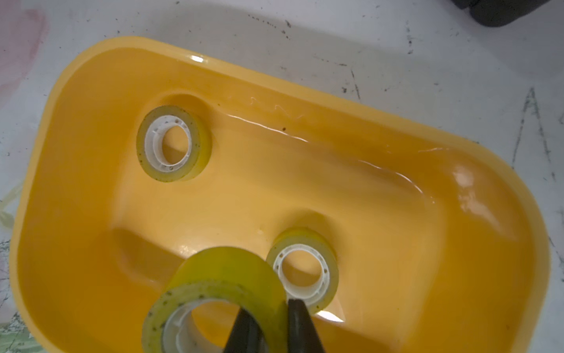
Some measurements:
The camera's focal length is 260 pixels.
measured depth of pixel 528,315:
11 cm
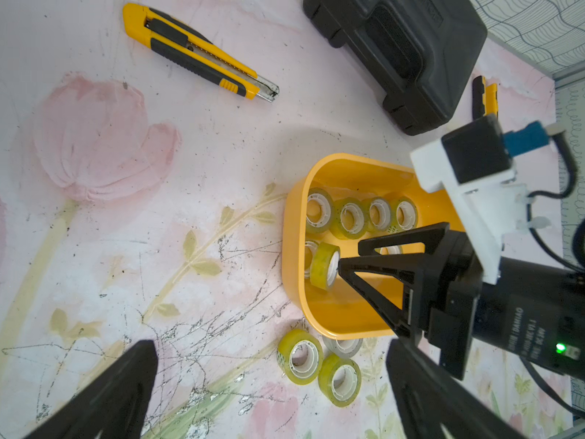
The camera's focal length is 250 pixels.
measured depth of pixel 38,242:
18 cm
